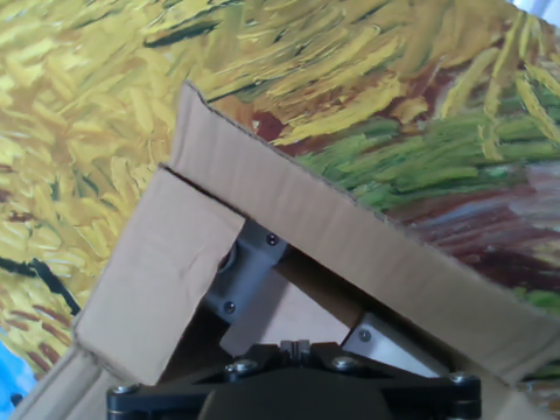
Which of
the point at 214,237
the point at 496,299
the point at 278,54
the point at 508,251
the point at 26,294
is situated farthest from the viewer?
the point at 26,294

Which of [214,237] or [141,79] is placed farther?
[141,79]

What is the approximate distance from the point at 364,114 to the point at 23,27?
28.7 centimetres

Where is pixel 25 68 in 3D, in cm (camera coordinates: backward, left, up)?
(-44.1, 20.8, 11.6)

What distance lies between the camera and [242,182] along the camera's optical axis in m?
0.253

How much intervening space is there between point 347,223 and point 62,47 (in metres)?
0.318

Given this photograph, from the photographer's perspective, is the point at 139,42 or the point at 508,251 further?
the point at 139,42

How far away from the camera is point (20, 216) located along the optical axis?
0.444 meters

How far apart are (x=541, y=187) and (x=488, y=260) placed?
0.065 m

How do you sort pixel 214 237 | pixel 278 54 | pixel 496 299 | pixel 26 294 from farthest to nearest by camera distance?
1. pixel 26 294
2. pixel 278 54
3. pixel 214 237
4. pixel 496 299

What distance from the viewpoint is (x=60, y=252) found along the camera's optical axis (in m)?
0.438

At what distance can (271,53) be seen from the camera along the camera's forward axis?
405mm

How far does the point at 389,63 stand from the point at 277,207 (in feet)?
0.637

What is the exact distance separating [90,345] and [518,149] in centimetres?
30.9

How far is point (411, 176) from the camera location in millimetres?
388

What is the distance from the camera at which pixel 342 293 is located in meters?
0.345

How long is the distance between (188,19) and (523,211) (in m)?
0.292

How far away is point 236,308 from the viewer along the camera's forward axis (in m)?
0.325

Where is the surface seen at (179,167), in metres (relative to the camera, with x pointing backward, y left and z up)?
(-0.270, 0.051, 0.022)

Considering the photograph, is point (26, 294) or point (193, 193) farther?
point (26, 294)

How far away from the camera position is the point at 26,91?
44.1cm

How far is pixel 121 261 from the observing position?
0.277 m

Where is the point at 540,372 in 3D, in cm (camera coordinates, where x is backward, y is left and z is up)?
(-37.4, -18.7, -11.7)
